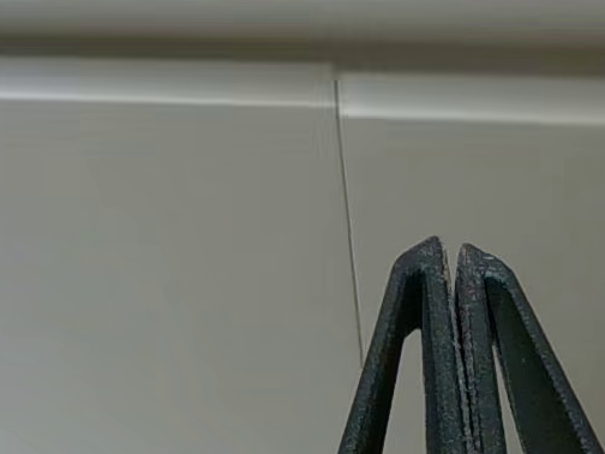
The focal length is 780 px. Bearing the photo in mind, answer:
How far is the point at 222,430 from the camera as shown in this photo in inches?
16.83

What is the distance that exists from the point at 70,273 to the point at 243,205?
0.097 meters

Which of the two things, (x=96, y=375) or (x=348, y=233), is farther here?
(x=96, y=375)

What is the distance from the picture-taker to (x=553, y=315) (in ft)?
1.058

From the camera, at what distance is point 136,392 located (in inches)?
16.44

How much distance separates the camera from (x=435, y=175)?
0.291 m

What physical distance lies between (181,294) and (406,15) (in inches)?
6.46

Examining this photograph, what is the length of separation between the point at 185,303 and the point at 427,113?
0.151 meters

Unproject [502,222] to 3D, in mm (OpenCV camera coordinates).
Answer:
(78, -2, 297)

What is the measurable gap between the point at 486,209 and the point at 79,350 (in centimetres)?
22.2

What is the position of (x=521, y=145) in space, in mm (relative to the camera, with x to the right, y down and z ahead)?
(78, -29, 275)

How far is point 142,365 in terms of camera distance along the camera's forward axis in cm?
40.2

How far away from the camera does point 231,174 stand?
0.312 metres

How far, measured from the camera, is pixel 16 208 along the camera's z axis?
34.6 cm

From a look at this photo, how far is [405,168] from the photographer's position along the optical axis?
0.292 m

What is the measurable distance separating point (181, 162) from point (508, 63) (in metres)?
0.129

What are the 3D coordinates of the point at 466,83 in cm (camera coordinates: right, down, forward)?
(5.8, -5.0, 27.5)

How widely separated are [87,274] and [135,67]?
109mm

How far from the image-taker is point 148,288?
1.192 feet
